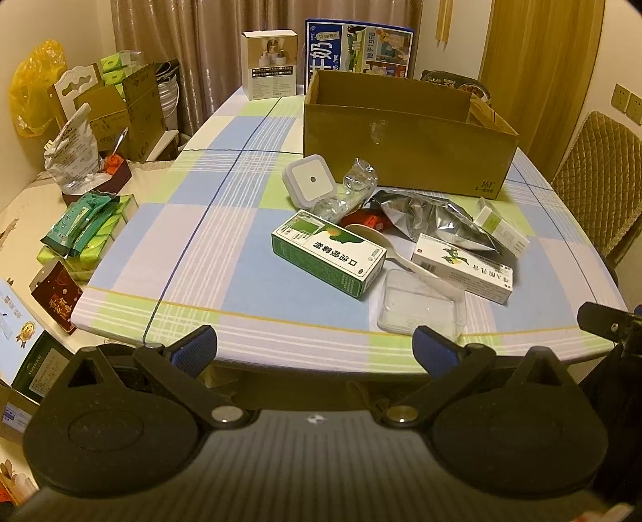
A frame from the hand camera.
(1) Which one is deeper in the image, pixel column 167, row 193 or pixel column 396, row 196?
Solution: Pixel column 167, row 193.
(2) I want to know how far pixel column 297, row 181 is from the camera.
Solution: 36.6 cm.
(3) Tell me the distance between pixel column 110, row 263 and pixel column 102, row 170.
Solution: 85.2 cm.
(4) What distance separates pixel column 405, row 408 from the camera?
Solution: 6.1 cm.
